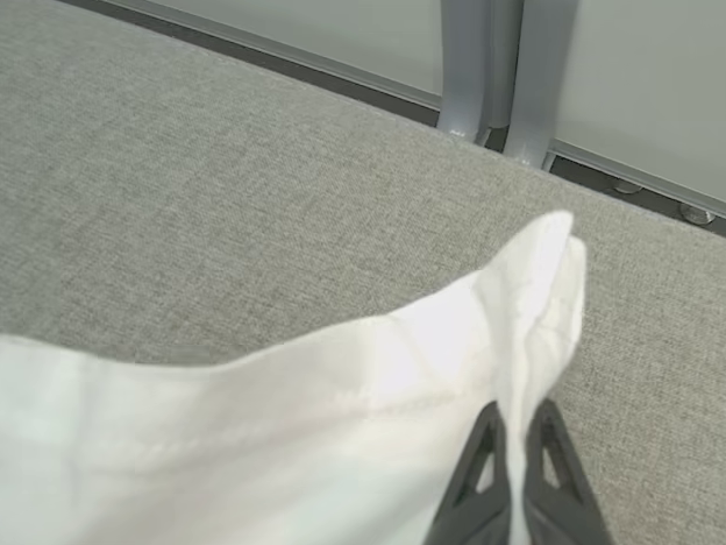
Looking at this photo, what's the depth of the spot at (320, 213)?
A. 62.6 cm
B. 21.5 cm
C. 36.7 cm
B
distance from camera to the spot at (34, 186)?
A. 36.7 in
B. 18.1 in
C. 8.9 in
C
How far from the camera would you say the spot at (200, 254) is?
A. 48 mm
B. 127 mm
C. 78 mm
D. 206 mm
D
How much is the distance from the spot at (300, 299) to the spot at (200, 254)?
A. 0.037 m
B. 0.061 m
A
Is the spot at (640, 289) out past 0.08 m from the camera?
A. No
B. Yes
B
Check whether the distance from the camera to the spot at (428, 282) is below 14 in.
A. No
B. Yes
B
